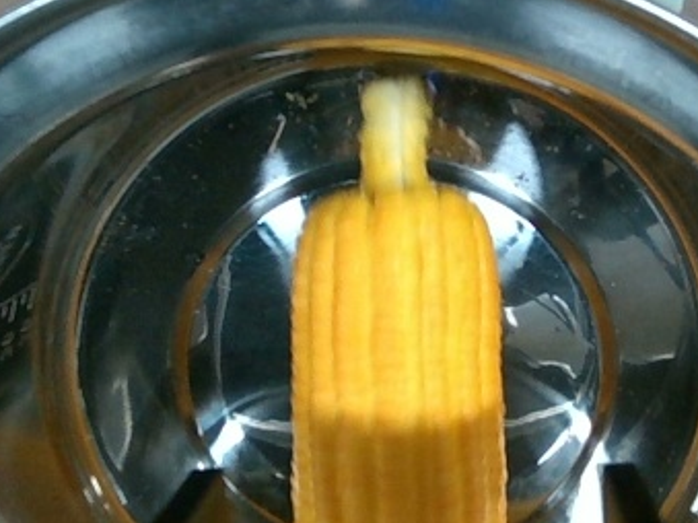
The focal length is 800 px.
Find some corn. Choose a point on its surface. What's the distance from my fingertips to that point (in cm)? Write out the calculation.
Where the fingertips would meet: pixel (417, 489), depth: about 16.4 cm
Corn: pixel (398, 474), depth: about 16.1 cm
Forward = object depth - fingertip depth = 16.1 - 16.4 = -0.3 cm
Right of the fingertips: about -0.4 cm
Down from the fingertips: about -0.4 cm
Total distance = sqrt(forward^2 + right^2 + down^2) = sqrt((-0.3)^2 + (-0.4)^2 + (-0.4)^2) = 0.6 cm
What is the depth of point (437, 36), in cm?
13.1
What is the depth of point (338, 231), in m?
0.160
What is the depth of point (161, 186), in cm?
18.7
